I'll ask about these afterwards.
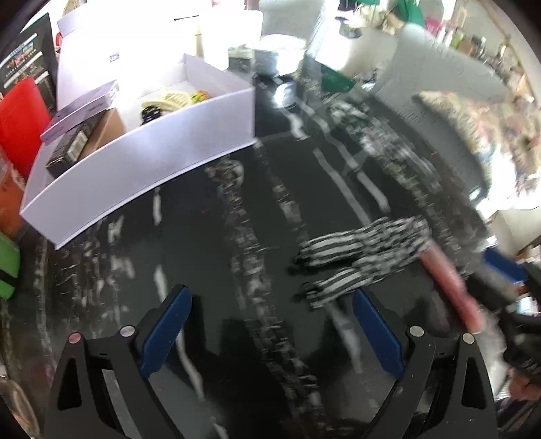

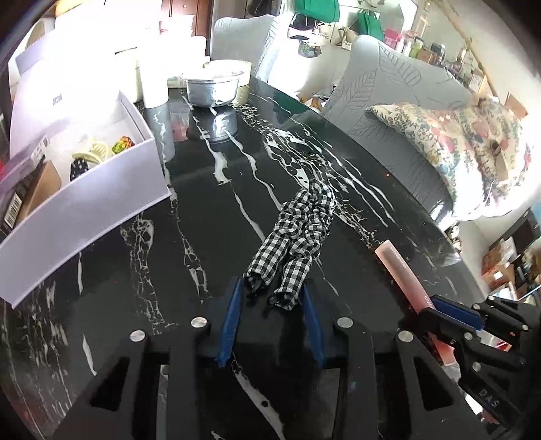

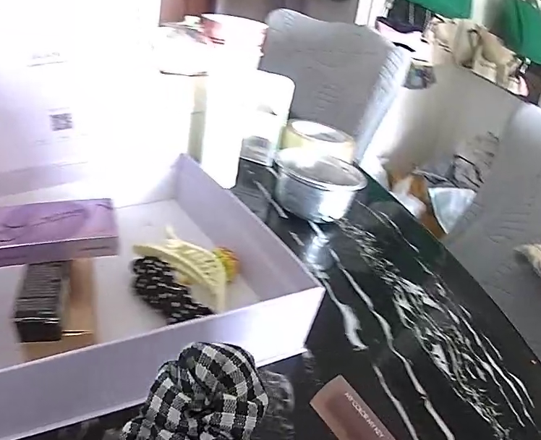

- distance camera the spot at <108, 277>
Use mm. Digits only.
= 328
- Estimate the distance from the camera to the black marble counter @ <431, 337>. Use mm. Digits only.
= 363
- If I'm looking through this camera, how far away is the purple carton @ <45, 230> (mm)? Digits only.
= 243
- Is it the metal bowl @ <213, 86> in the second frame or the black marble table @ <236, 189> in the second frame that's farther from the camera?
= metal bowl
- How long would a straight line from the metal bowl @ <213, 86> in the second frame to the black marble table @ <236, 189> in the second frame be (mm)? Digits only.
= 182
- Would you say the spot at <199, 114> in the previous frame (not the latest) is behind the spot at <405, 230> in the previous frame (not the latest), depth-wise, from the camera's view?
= yes
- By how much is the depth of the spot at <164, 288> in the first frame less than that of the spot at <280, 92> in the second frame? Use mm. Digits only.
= 242
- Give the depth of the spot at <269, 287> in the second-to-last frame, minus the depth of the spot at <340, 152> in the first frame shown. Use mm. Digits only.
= -65
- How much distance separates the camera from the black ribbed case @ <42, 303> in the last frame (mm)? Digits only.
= 211
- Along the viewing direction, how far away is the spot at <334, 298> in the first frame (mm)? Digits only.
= 124
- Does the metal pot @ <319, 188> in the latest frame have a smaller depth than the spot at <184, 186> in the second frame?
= no
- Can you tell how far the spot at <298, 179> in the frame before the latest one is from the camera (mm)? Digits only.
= 198
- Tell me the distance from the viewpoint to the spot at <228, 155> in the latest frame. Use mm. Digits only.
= 492
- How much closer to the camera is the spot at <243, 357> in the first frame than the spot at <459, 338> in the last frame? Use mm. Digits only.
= 269
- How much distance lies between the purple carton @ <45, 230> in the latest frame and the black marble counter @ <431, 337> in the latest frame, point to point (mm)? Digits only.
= 316
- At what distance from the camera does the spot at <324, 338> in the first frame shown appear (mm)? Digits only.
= 110
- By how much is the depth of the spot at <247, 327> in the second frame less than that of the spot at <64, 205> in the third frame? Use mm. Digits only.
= 154
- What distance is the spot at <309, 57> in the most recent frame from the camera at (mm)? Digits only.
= 896
